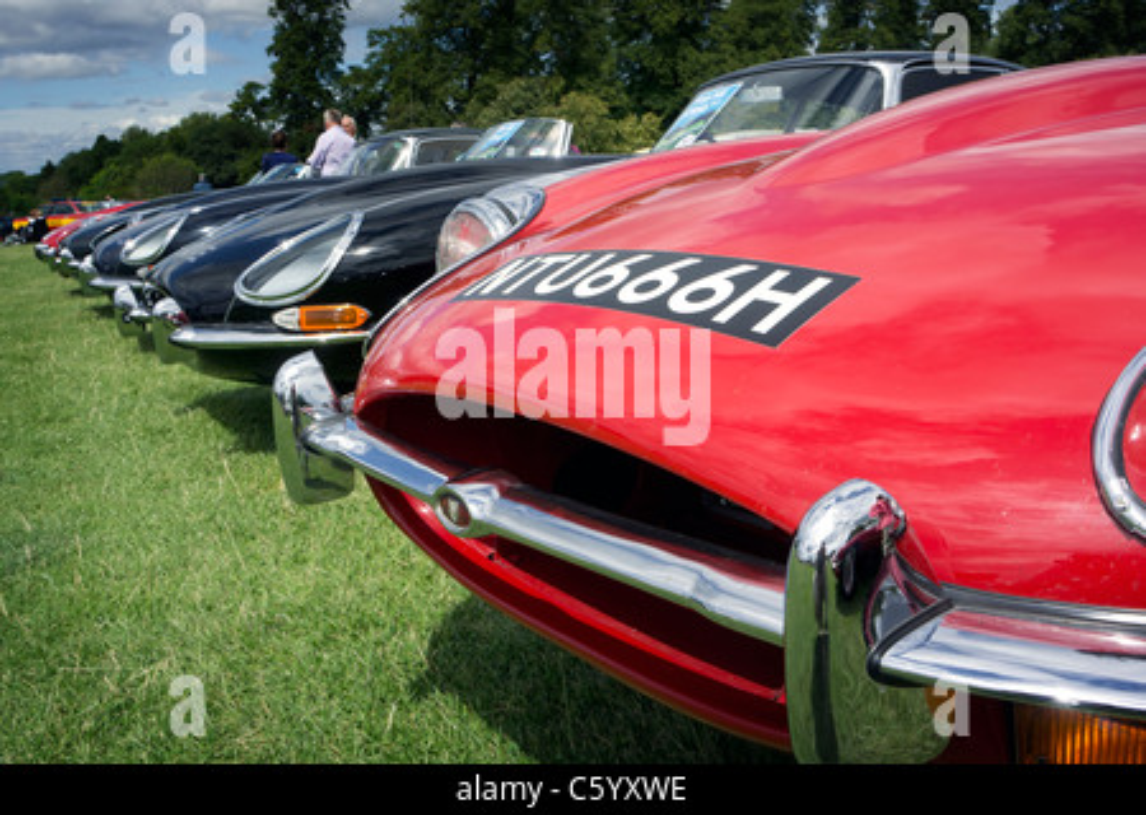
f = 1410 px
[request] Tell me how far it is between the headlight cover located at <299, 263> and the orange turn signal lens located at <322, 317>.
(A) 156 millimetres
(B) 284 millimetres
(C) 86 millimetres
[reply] A
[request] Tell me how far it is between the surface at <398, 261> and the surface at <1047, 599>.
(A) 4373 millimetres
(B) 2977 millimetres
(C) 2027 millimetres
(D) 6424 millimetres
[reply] C
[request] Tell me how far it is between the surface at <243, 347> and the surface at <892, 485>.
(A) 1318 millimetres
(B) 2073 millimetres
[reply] B
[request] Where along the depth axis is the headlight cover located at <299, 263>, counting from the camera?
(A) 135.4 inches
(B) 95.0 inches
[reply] A
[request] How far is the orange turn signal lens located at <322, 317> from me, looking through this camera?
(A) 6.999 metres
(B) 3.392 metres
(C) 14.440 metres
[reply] B
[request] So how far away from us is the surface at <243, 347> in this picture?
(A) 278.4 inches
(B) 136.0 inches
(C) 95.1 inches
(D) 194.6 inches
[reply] B
